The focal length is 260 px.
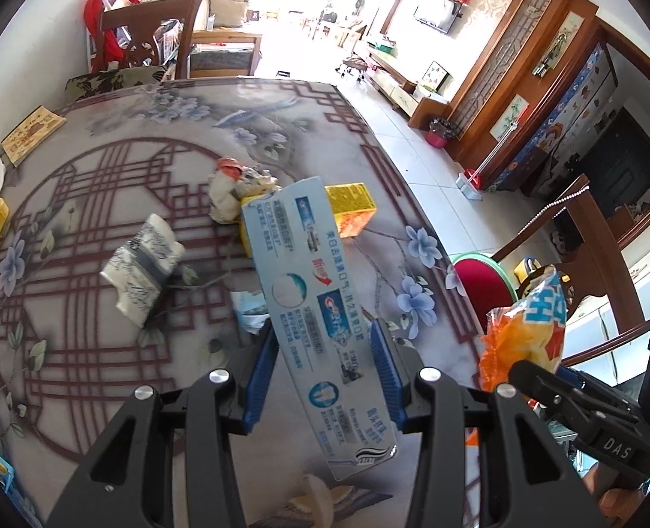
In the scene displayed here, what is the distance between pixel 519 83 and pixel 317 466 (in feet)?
8.67

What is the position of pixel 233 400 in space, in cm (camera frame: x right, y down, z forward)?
(-2.8, 4.2, 7.0)

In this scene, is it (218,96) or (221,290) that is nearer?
(221,290)

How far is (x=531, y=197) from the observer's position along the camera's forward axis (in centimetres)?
259.9

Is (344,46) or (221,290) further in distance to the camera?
(344,46)

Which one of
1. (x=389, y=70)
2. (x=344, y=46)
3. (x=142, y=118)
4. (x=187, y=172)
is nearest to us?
(x=187, y=172)

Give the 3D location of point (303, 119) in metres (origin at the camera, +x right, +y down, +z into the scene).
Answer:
(-0.039, -0.262, 0.428)

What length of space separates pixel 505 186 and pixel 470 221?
1028 millimetres

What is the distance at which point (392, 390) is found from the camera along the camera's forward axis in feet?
0.27

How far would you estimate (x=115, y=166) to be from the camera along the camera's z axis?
267mm

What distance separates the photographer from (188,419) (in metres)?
0.06

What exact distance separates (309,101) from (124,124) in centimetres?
37.1

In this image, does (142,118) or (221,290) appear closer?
(221,290)

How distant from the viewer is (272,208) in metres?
0.10

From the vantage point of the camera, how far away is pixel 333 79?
97.97 inches

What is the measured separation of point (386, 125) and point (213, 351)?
247.8 centimetres

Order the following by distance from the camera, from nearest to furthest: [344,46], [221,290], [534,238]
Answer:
[221,290]
[534,238]
[344,46]

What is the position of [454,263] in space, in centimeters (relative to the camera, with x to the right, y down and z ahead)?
(25.0, 0.0, 46.9)

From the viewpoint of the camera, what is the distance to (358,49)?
2.79 meters

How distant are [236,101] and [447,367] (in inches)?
21.41

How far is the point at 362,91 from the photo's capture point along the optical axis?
2.50m

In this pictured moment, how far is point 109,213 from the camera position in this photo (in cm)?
23.5

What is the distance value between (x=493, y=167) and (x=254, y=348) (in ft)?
7.92
